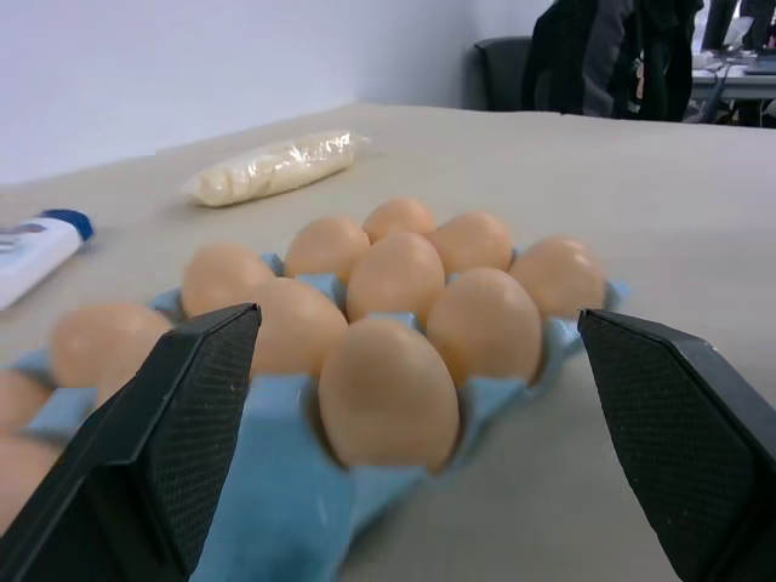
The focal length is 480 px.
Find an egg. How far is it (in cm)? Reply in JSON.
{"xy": [388, 393], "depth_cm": 13.4}
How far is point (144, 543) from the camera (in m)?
0.061
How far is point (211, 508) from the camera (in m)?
0.075
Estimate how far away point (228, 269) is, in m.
0.194
